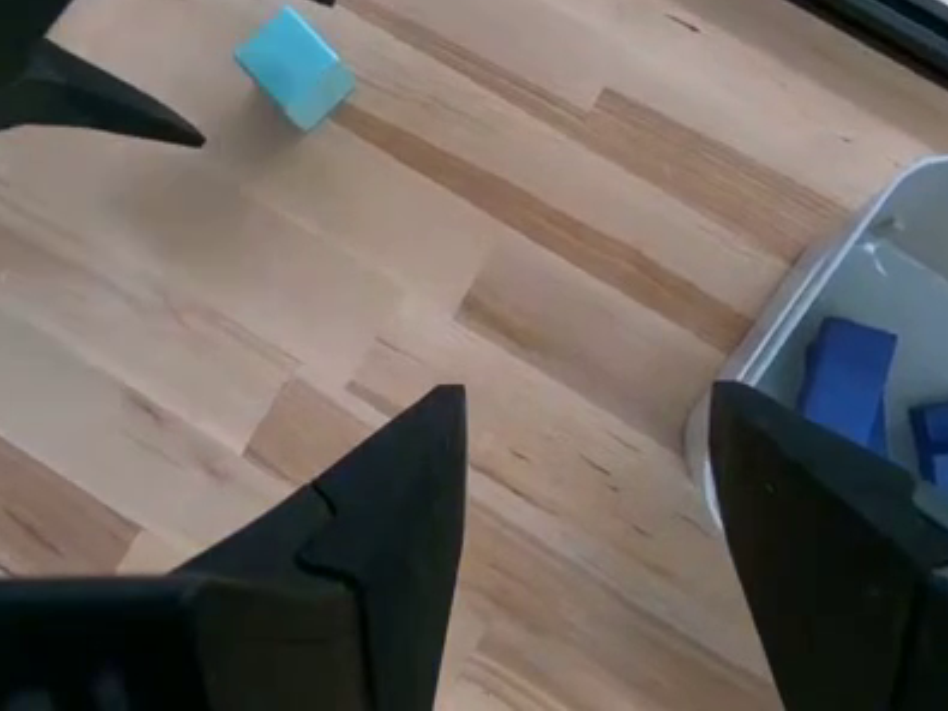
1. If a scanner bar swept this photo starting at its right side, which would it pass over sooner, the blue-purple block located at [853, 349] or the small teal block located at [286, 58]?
the blue-purple block
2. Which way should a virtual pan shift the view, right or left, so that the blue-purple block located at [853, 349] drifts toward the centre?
right
